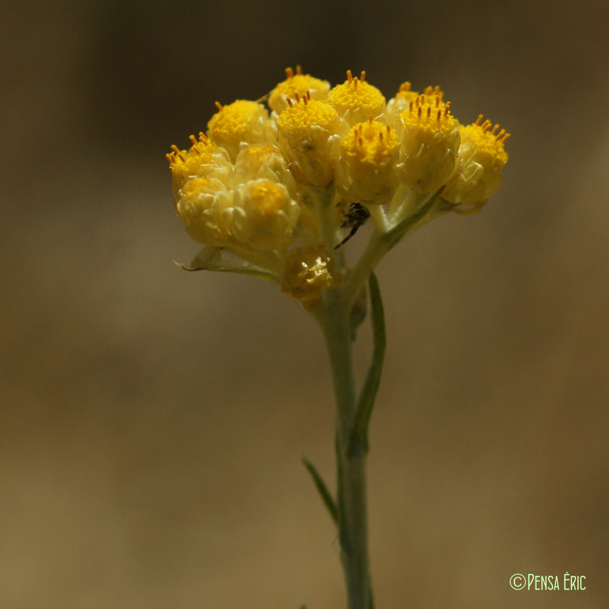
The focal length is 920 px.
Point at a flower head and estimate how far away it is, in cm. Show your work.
Location: (328, 178)
Endpoints: (176, 212), (505, 139)
Apparent size = sqrt((505 - 176)^2 + (212 - 139)^2) = 337 px
Actual size: about 2.5 cm
Depth = focal length * actual size / apparent size = 920 * 2.5 / 337 = 6.8 cm
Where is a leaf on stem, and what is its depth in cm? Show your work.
Location: (372, 371)
Endpoints: (361, 447), (373, 273)
Apparent size = sqrt((373 - 361)^2 + (447 - 273)^2) = 174 px
Actual size: about 1.4 cm
Depth = focal length * actual size / apparent size = 920 * 1.4 / 174 = 7.4 cm
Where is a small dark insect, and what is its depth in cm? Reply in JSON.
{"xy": [353, 220], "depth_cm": 7.6}
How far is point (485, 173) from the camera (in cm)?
7.2
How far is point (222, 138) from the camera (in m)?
0.074
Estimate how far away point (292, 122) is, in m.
0.068
